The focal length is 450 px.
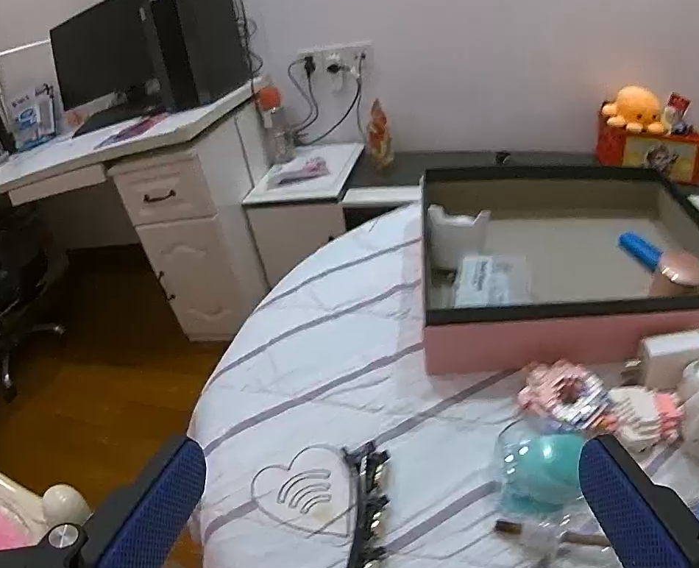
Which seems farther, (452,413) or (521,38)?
(521,38)

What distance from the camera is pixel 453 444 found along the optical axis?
10.58 inches

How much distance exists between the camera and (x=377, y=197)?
1.258 metres

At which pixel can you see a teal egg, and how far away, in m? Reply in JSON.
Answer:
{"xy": [541, 470], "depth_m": 0.217}

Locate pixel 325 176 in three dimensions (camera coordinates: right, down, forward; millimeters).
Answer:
(-74, -323, 1336)

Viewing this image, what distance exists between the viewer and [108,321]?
1.710 m

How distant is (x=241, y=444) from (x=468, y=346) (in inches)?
6.72

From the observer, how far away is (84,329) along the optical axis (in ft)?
5.578

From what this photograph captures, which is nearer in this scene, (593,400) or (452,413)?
(593,400)

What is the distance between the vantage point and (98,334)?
5.417 feet

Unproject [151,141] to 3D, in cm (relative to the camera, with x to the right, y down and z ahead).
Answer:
(-52.1, -37.3, 106.6)

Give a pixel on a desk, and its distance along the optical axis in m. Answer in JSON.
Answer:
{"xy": [118, 154], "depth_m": 1.099}

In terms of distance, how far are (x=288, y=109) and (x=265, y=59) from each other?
0.200 meters

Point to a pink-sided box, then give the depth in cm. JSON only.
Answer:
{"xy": [582, 335], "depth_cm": 28.3}

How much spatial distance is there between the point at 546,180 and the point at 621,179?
0.304 ft

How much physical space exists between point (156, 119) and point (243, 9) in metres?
0.481

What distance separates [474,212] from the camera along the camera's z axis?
1.591 ft

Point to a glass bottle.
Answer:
(568, 549)

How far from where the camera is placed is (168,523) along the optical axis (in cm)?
8.2

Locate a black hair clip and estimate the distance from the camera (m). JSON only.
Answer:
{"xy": [366, 514], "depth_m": 0.230}

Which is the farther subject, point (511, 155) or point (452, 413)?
point (511, 155)

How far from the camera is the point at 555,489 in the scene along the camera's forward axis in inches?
8.23

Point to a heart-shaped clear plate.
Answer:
(300, 492)
